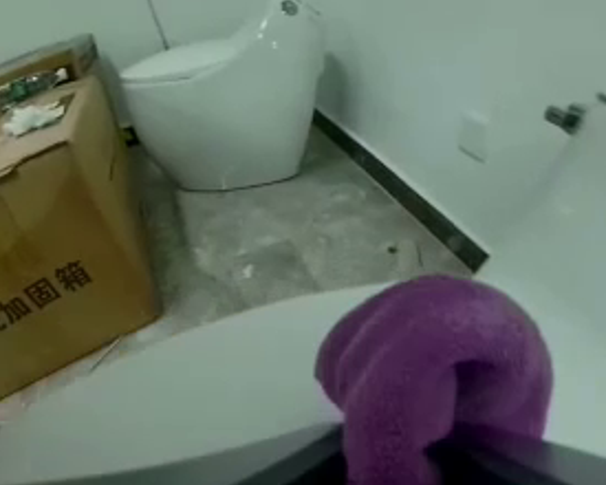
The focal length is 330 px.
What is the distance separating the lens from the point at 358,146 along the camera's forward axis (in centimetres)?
126.8

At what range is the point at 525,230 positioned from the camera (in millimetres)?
281

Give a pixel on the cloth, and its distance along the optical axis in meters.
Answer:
(421,384), 0.073 meters

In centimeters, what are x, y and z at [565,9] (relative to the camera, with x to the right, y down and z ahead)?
(42.0, -42.0, 39.4)

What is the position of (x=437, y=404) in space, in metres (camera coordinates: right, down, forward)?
(0.032, 0.041, 0.072)

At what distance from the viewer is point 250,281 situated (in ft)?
2.98

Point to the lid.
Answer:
(164, 402)

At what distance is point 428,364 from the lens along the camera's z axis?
74mm

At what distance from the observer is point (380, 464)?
74mm

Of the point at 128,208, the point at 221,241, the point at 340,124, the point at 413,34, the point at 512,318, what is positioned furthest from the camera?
the point at 340,124

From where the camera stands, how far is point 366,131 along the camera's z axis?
118.0 cm

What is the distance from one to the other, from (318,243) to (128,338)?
567 millimetres

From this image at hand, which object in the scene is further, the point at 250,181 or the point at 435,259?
the point at 250,181

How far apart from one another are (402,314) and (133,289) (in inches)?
30.99

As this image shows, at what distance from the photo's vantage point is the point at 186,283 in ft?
3.02

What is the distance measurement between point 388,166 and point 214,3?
1.08 metres

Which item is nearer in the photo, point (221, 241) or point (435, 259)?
point (435, 259)

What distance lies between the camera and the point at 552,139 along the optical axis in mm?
506

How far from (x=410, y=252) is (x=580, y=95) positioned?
23.96 inches
